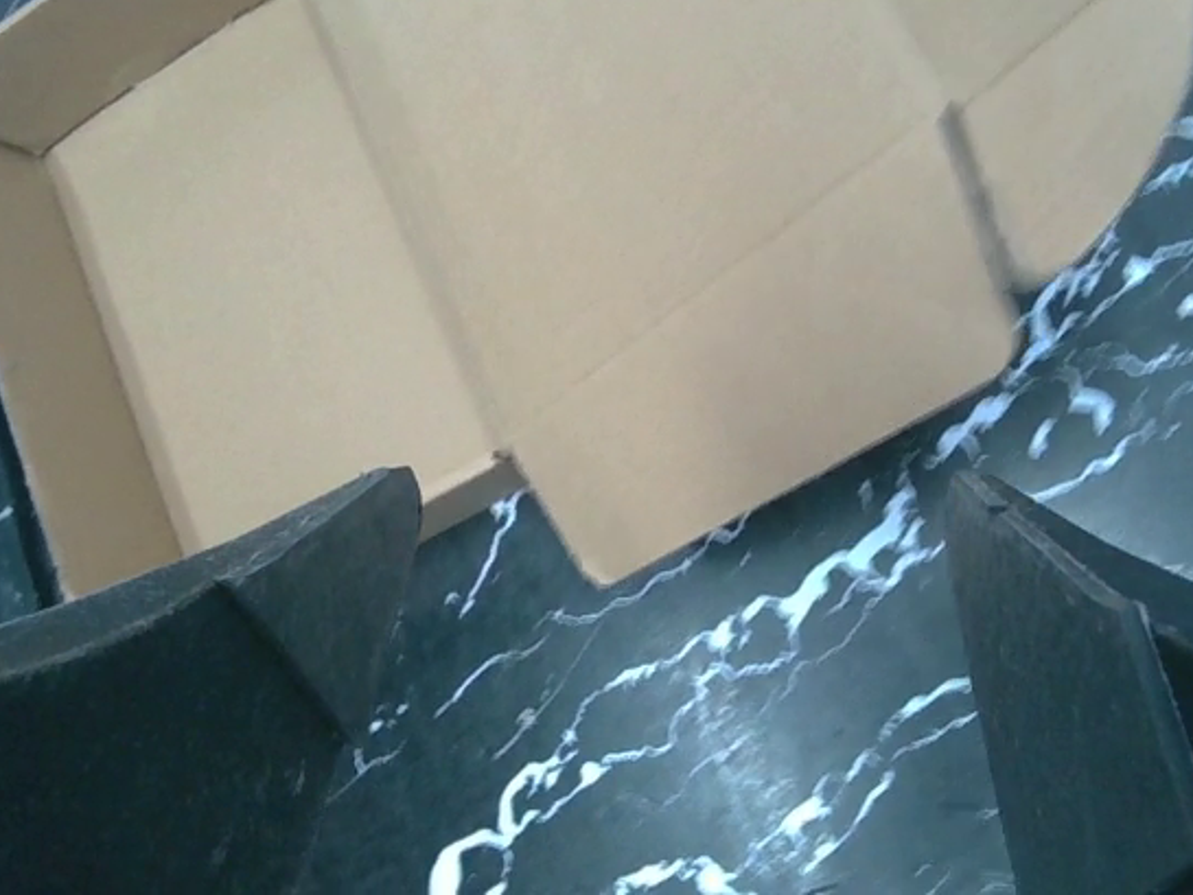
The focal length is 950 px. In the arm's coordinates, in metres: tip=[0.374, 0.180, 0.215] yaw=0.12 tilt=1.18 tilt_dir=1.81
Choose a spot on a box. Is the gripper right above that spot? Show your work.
Box: at (460, 173)
Where the gripper would land: (857, 582)
Error right in the picture ≈ -0.107 m
Error up in the picture ≈ 0.125 m
Picture right, in the arm's axes = (cos(yaw), sin(yaw)) = (cos(0.12), sin(0.12)) = (0.993, 0.120)
Picture up, in the arm's axes = (-sin(yaw), cos(yaw)) = (-0.120, 0.993)
Move = error right * picture right + error up * picture up = -0.107 * (0.993, 0.120) + 0.125 * (-0.120, 0.993) = (-0.121, 0.111) m
Goal = tip + move = (0.374, 0.180) + (-0.121, 0.111) = (0.253, 0.291) m
Length of the move = sqrt((-0.121)^2 + 0.111^2) = 0.164 m
Lined up (within 0.02 m)? 0.164 >= 0.02, so no
